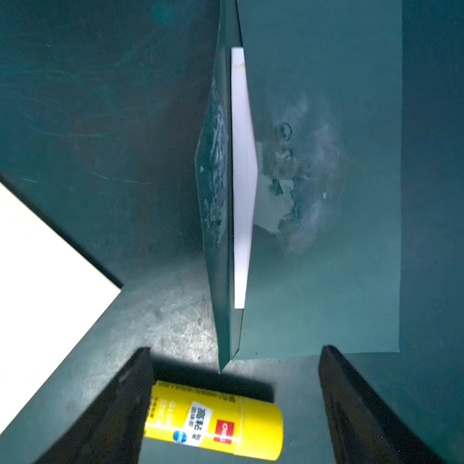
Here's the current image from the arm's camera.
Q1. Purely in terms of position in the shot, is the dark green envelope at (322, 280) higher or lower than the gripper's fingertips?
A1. higher

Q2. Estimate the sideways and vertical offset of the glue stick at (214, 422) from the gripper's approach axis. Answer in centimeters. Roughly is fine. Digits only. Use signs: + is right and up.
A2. -2, -8

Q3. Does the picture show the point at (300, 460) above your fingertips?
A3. no

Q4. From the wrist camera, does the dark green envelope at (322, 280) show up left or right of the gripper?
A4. right

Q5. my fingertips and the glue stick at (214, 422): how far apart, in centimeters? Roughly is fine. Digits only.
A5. 8

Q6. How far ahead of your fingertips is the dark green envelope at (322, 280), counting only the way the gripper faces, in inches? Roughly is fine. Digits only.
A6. 3

